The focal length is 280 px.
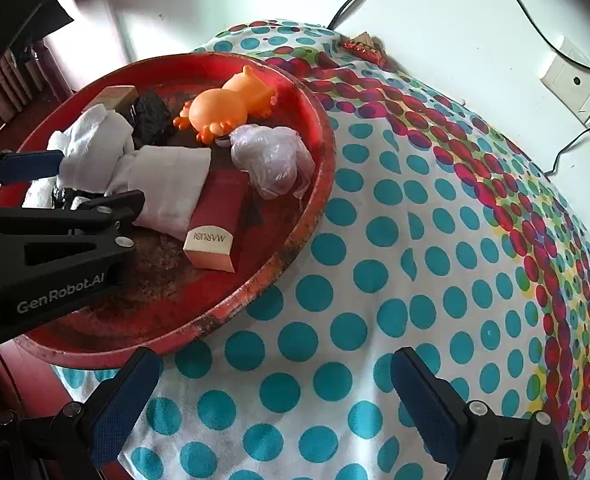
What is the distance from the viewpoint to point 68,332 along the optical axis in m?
0.14

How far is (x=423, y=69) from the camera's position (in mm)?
313

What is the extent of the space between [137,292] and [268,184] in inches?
4.52

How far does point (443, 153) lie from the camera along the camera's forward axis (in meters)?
0.25

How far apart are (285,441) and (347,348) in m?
0.07

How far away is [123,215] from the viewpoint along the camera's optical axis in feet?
0.37

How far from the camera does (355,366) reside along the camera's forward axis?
0.16 m

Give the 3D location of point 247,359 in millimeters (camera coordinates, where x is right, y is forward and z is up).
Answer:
(-28, 153, -71)

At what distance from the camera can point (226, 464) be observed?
121mm

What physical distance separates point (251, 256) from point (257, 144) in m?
0.08

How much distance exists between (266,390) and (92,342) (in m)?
0.12

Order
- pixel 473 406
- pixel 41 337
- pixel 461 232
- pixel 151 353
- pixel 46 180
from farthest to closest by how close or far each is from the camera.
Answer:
pixel 461 232, pixel 46 180, pixel 41 337, pixel 151 353, pixel 473 406

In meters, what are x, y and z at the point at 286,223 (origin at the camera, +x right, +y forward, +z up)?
(-0.006, 0.190, 0.012)

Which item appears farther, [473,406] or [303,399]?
[303,399]

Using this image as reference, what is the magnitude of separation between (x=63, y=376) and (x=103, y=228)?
0.14 meters

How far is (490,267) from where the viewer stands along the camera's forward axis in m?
0.20

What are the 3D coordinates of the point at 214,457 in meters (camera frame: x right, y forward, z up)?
(-0.046, 0.122, -0.129)

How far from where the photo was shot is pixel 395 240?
193 millimetres

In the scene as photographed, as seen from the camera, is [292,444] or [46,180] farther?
[46,180]

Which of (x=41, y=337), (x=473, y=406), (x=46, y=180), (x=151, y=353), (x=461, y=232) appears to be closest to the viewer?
(x=473, y=406)

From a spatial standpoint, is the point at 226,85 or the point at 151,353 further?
the point at 226,85

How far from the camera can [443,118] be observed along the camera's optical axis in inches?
11.26

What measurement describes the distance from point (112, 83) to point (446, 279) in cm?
40.1
